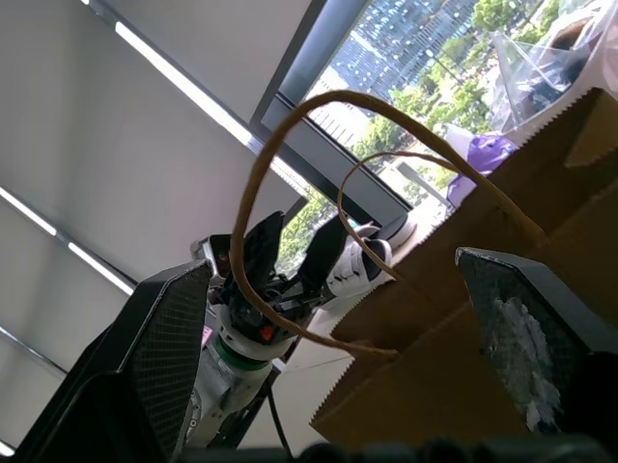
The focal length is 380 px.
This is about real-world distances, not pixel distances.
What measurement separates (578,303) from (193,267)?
0.08 metres

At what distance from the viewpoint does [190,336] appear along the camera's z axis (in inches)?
3.45

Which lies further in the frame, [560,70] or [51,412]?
[560,70]

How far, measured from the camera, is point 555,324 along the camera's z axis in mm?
65

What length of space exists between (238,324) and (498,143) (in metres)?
0.49

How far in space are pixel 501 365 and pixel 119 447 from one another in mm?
78

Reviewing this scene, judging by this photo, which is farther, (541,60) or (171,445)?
(541,60)

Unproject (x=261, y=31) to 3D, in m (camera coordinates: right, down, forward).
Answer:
(-0.097, -0.451, 0.849)

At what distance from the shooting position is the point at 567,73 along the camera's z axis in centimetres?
40.9

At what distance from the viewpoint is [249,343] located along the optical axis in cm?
29.0

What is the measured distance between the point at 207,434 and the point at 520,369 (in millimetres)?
310

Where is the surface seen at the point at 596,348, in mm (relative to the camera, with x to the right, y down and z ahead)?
(45, 18, 58)

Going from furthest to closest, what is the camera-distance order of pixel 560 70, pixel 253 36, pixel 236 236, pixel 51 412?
pixel 253 36
pixel 560 70
pixel 236 236
pixel 51 412

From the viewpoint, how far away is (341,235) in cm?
28.3

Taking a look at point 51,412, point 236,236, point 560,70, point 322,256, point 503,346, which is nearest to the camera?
point 51,412

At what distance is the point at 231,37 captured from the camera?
901 millimetres

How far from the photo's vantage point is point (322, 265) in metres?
0.29

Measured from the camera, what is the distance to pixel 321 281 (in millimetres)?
306

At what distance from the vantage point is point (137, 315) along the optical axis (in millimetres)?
70

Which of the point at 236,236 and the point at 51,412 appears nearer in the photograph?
the point at 51,412

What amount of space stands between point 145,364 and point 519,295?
0.236ft

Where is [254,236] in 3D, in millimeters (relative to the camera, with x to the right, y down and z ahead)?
(-34, 3, 265)
